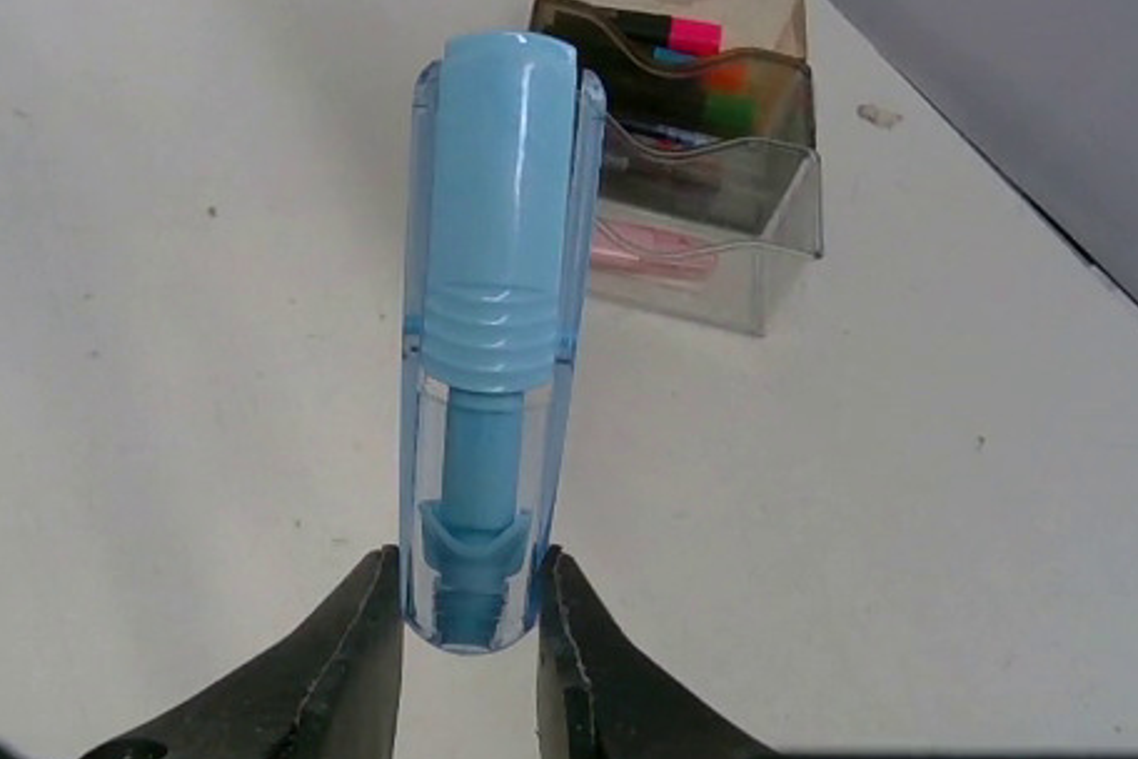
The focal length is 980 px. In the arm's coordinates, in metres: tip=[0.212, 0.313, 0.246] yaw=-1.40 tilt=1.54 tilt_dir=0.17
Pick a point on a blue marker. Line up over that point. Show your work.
Blue marker: pixel (507, 123)
Where the gripper would land: (471, 577)
Error right in the picture ≈ -0.005 m (measured parallel to the ground, though from here the point appears right of the landing spot)
Error up in the picture ≈ 0.038 m
Picture right, in the arm's axes = (cos(yaw), sin(yaw)) = (cos(-1.40), sin(-1.40)) = (0.170, -0.985)
Picture up, in the arm's axes = (-sin(yaw), cos(yaw)) = (0.985, 0.170)
Move = error right × picture right + error up × picture up = -0.005 × (0.170, -0.985) + 0.038 × (0.985, 0.170) = (0.037, 0.011) m
Target = tip + move = (0.212, 0.313) + (0.037, 0.011) = (0.249, 0.324) m
Length of the move = √(0.037² + 0.011²) = 0.039 m
Lined up before the move (within 0.02 m)? 0.039 ≥ 0.02, so no
